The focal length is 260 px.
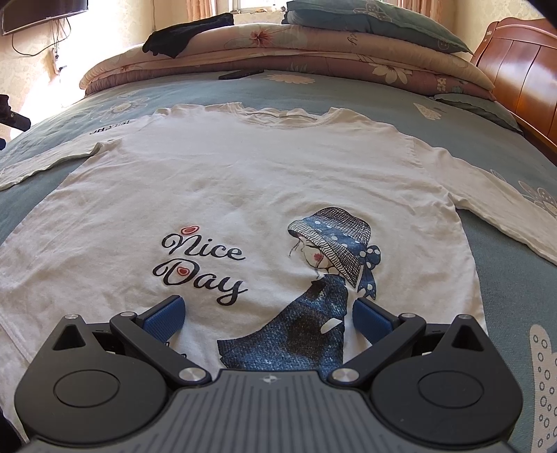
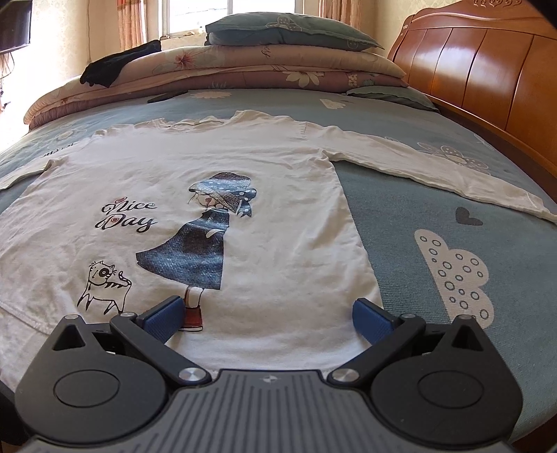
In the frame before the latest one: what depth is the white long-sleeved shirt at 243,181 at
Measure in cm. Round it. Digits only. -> 24
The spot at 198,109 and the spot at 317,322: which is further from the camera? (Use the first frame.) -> spot at 198,109
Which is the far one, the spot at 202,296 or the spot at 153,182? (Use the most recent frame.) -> spot at 153,182
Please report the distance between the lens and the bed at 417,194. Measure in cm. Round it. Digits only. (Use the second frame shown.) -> 26
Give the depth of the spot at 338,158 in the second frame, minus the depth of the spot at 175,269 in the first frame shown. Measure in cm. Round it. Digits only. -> 14
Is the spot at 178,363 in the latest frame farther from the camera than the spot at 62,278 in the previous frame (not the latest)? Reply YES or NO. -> NO
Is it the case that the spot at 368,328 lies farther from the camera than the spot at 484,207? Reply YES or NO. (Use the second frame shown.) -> NO
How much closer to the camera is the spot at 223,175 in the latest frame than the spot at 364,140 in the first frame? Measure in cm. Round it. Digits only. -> 4
